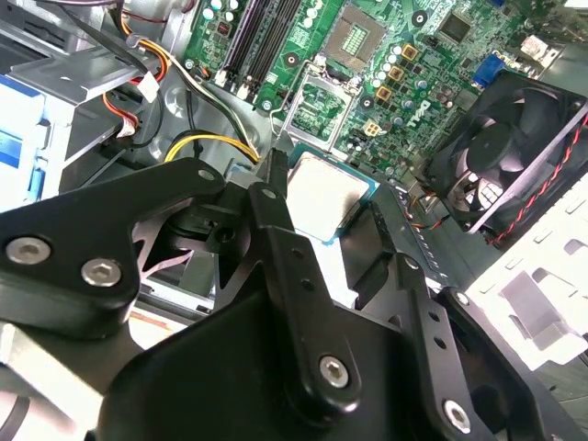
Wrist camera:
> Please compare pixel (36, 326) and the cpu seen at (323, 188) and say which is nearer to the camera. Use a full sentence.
Of pixel (36, 326) and the cpu seen at (323, 188), the camera is closer to pixel (36, 326).
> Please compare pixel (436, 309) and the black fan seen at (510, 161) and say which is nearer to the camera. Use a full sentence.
Of pixel (436, 309) and the black fan seen at (510, 161), the camera is closer to pixel (436, 309).
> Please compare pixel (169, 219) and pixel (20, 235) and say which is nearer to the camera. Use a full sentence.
Of pixel (169, 219) and pixel (20, 235), the camera is closer to pixel (20, 235).
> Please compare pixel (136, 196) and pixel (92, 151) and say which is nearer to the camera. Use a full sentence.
Of pixel (136, 196) and pixel (92, 151), the camera is closer to pixel (136, 196).
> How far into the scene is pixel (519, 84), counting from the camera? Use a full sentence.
The camera sees pixel (519, 84) at a depth of 238 mm.
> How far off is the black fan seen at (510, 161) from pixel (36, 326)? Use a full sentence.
Between pixel (36, 326) and the black fan seen at (510, 161), the distance is 245 mm.
